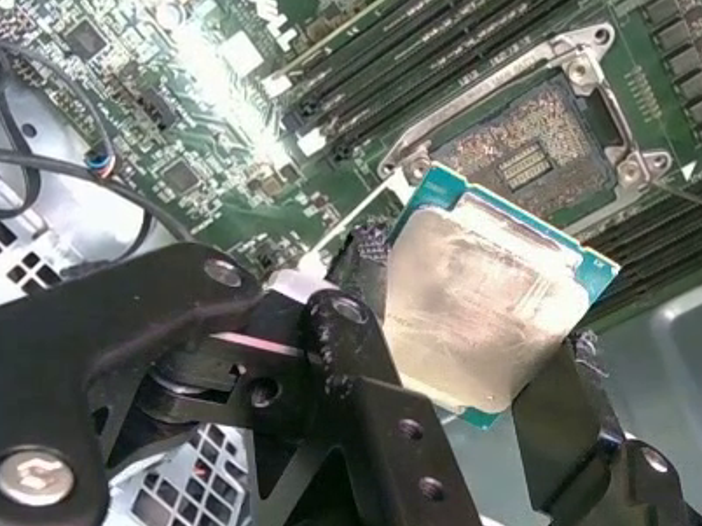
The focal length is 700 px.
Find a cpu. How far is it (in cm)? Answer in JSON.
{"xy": [491, 303], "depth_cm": 14.4}
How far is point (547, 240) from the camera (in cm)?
13.9
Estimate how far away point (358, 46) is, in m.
0.251
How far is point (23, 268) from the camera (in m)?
0.303
